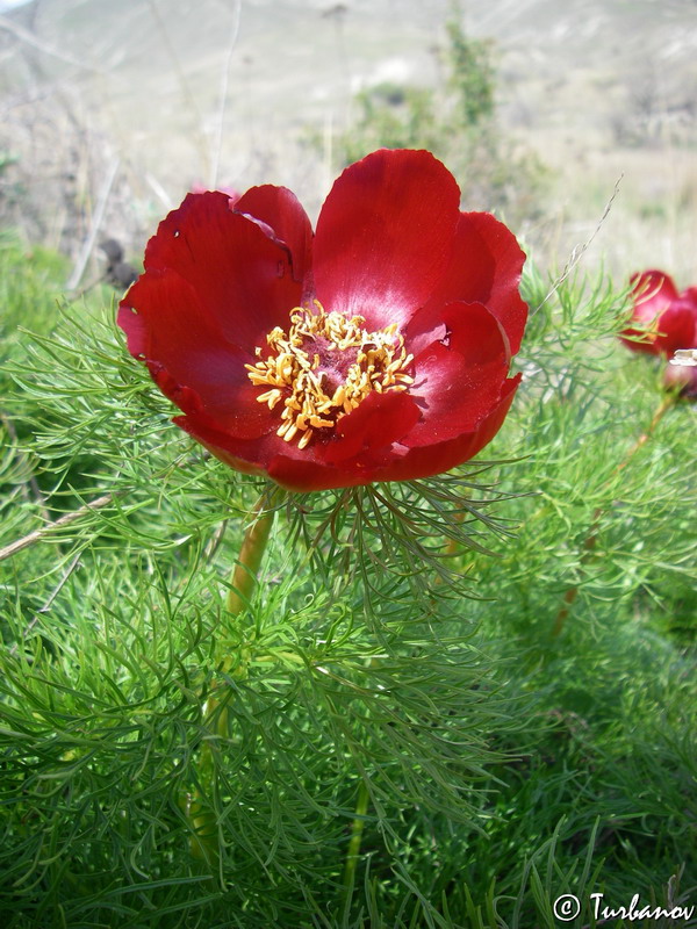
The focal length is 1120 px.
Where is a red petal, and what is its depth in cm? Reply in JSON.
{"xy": [385, 235], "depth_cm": 22.4}
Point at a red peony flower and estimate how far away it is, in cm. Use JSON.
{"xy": [335, 324], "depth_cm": 22.0}
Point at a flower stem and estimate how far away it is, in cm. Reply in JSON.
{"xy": [214, 703], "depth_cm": 21.8}
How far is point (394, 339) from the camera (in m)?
0.221
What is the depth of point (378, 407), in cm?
18.3
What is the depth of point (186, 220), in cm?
20.3
